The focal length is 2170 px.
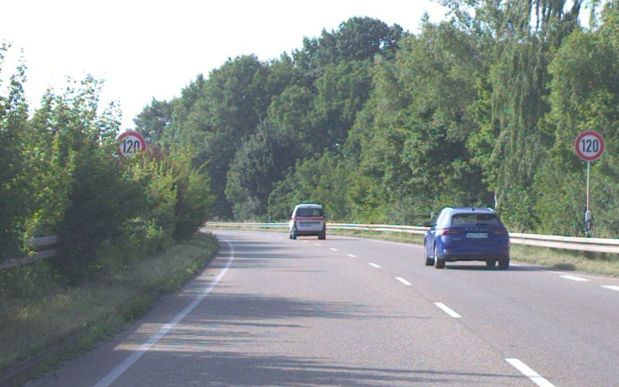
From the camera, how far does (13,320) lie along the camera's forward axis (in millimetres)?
20801

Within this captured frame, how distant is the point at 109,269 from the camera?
106ft

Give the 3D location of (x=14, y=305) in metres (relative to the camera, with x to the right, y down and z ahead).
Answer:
(-3.15, 1.19, 23.24)

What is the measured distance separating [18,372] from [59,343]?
2.96 metres

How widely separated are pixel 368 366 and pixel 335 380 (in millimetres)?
1375

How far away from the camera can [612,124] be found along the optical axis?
60.4 m

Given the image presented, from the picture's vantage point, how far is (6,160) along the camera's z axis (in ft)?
68.4

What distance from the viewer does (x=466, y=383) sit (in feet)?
60.4

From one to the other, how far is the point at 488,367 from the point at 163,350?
392 cm

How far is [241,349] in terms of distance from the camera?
22639 millimetres

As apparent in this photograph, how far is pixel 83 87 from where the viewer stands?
102ft

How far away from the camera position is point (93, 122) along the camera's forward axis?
104ft

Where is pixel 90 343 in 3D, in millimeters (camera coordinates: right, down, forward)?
(-2153, 1465, 21343)

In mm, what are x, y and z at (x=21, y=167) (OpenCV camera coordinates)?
(-2703, -240, 20420)

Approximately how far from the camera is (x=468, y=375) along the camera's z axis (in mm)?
19334
